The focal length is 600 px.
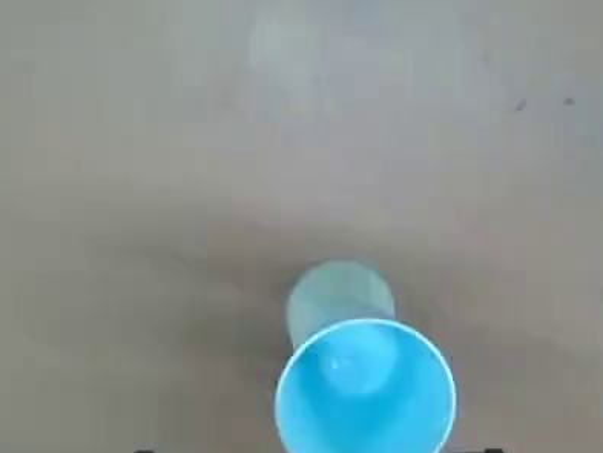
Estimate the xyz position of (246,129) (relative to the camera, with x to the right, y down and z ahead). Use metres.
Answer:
(-0.034, -0.061, 0.391)

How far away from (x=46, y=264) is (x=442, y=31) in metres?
0.30

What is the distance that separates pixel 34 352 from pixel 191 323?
10.8 cm

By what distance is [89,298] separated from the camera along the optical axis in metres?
0.41

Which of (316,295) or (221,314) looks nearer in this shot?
(316,295)

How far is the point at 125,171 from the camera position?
396 millimetres

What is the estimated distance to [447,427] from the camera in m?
0.24

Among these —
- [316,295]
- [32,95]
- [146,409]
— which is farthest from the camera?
[146,409]

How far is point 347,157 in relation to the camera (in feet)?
1.28

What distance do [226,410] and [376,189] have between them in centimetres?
18.8

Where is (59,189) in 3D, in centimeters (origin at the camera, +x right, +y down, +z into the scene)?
(-15.4, -2.3, 39.9)

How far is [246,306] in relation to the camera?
0.41 meters

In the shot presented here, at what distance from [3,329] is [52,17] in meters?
0.20

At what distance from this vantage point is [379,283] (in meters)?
0.40

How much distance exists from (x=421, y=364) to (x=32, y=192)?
272 mm

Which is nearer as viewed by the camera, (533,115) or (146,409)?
(533,115)

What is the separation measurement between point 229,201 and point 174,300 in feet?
0.25

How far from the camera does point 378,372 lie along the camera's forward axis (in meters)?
0.33

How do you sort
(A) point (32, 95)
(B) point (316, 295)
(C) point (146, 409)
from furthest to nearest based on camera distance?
(C) point (146, 409), (A) point (32, 95), (B) point (316, 295)

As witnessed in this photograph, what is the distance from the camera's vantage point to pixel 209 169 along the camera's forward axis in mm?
395

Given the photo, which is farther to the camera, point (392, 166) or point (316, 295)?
point (392, 166)

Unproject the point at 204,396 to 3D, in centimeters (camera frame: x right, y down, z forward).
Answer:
(-6.8, 12.0, 41.7)

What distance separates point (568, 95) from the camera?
1.256 feet
